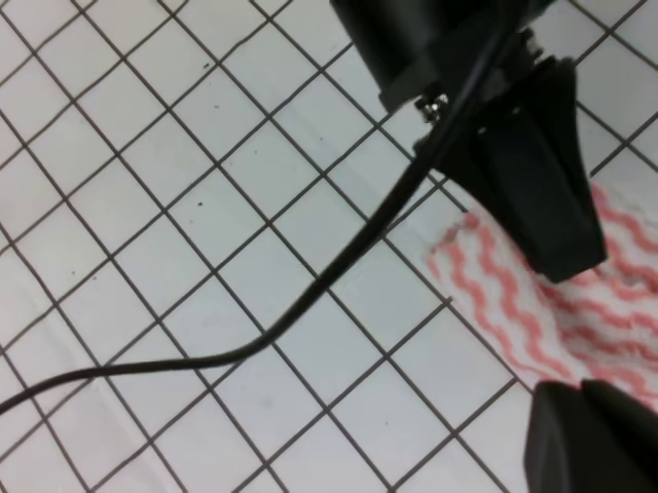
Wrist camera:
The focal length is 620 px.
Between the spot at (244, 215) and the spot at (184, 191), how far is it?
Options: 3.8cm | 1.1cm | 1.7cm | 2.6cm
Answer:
3.8cm
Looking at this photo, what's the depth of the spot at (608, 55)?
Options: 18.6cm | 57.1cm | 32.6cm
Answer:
32.6cm
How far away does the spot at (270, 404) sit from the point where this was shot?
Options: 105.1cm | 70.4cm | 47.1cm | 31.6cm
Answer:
31.6cm
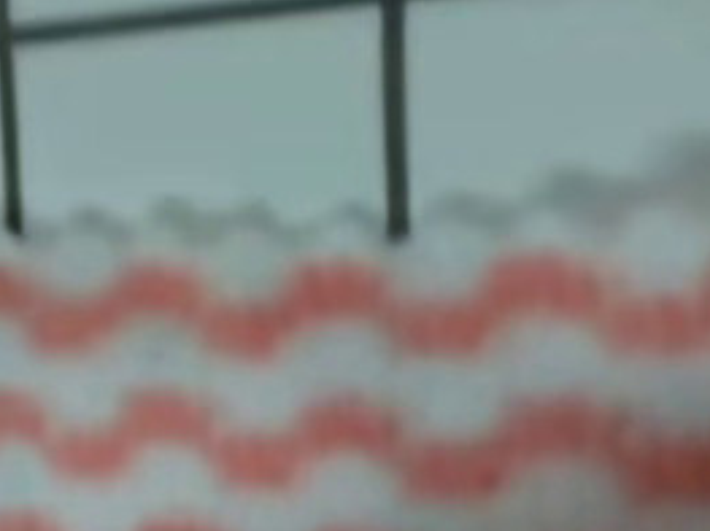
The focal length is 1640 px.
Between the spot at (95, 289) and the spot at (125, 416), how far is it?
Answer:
1.5cm
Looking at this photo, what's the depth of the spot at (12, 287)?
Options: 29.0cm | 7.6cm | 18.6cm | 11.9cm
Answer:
18.6cm
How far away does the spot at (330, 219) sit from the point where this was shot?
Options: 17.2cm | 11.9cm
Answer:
17.2cm
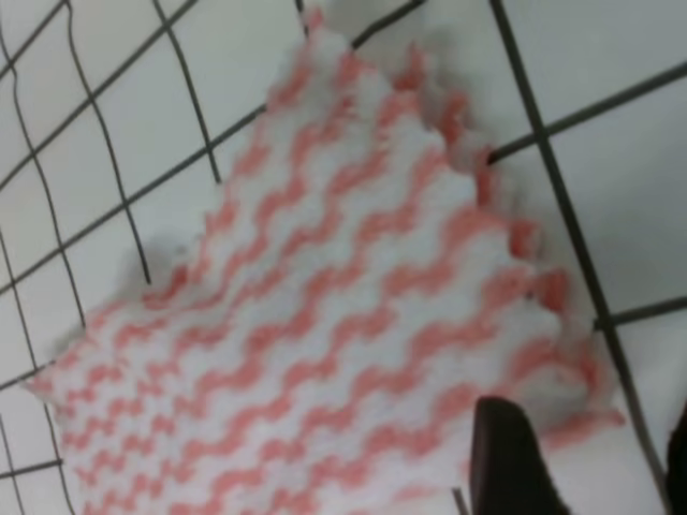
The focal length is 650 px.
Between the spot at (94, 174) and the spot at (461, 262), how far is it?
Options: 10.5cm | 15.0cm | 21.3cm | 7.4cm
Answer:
15.0cm
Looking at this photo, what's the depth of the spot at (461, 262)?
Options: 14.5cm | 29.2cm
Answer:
14.5cm
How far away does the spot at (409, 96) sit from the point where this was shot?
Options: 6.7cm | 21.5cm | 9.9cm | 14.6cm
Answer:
14.6cm
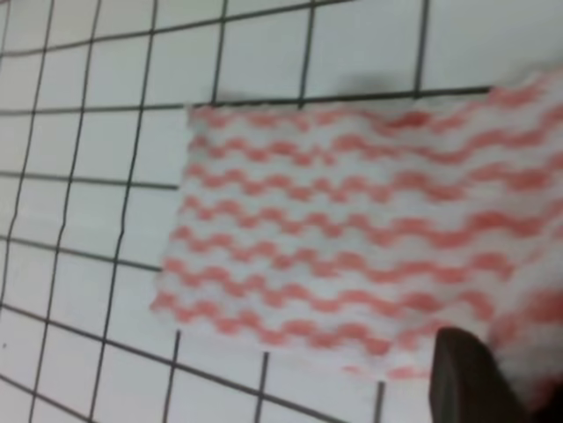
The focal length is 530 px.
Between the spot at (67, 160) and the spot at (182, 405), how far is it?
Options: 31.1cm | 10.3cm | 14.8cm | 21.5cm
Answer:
14.8cm
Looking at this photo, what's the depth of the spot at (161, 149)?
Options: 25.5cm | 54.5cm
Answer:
25.5cm
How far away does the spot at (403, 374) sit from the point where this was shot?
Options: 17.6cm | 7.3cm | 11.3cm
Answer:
17.6cm
